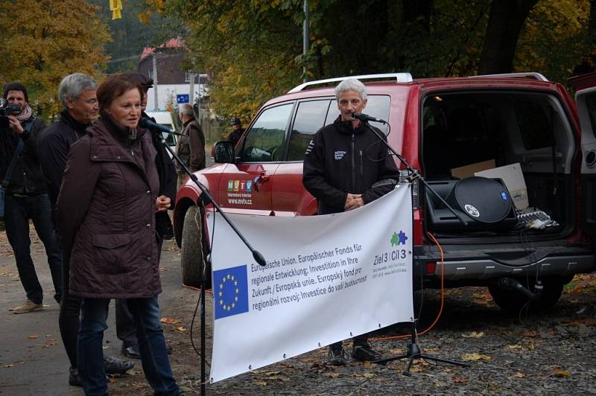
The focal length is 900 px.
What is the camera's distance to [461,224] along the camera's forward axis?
6.64 meters

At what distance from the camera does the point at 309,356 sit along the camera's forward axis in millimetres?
6230

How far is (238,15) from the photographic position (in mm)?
16969

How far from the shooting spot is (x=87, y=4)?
1596 inches

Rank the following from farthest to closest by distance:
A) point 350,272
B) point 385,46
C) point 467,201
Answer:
point 385,46 → point 467,201 → point 350,272

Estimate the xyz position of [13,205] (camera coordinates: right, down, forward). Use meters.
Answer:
(-2.46, 0.07, 7.83)

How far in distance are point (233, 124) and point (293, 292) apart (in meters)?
13.4

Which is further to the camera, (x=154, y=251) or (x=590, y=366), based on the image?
(x=590, y=366)

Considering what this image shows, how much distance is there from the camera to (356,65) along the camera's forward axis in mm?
16562

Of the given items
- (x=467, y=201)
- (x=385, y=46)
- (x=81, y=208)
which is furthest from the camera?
(x=385, y=46)

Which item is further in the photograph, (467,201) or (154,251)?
(467,201)

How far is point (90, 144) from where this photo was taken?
4.61 meters

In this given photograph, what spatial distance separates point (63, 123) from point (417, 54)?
32.3 feet

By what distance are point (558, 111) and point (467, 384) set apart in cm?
274

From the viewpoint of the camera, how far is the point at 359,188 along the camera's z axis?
19.5ft

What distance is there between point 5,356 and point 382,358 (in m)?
2.69

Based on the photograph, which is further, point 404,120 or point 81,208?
point 404,120

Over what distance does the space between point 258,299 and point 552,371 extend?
2.04 metres

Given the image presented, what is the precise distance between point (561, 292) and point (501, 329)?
2.87 feet

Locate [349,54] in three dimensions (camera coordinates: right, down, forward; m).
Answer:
(0.93, -2.62, 16.50)

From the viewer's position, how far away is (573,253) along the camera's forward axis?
22.3 ft

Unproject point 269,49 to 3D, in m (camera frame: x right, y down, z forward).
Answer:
(-0.57, -2.95, 17.92)

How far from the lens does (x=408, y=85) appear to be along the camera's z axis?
21.9 feet
